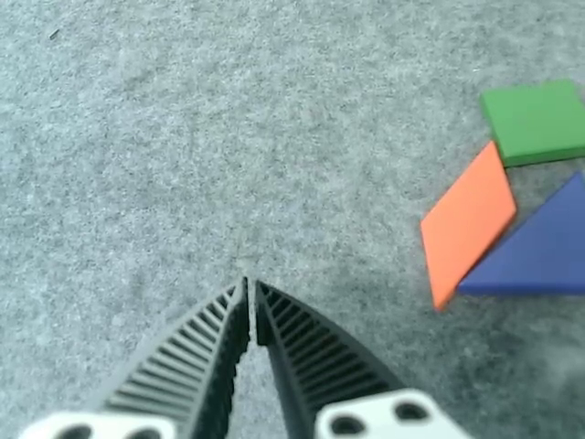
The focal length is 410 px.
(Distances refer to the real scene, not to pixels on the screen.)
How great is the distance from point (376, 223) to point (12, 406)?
0.606 feet

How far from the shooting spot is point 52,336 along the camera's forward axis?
0.20 m

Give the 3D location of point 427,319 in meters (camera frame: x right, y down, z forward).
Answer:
(0.056, 0.040, 0.168)

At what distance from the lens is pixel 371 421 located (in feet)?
0.24

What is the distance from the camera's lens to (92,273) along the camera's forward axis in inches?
8.01

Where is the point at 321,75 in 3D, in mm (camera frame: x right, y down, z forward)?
(17, -80, 227)

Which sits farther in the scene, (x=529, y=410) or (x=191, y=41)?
(x=191, y=41)

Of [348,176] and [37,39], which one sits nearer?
[348,176]

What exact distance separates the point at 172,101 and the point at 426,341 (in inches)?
7.21

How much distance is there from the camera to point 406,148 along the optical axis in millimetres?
199

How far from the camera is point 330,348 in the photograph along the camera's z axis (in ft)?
0.32

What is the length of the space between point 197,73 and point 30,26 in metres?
0.14

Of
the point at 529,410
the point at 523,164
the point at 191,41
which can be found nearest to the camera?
the point at 529,410

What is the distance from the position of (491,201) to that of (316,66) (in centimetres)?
12.0

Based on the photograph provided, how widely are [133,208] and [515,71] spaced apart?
20.3 cm

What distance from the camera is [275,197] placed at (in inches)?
8.01

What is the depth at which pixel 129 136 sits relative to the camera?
0.23m

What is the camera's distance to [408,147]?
19.9cm

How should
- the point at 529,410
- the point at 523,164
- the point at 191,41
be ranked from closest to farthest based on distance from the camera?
the point at 529,410, the point at 523,164, the point at 191,41

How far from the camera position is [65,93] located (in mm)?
255

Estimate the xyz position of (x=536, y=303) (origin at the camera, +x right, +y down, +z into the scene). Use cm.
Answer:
(9.7, 3.2, 16.3)

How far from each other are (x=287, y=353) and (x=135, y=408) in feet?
0.11

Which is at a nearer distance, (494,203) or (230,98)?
(494,203)
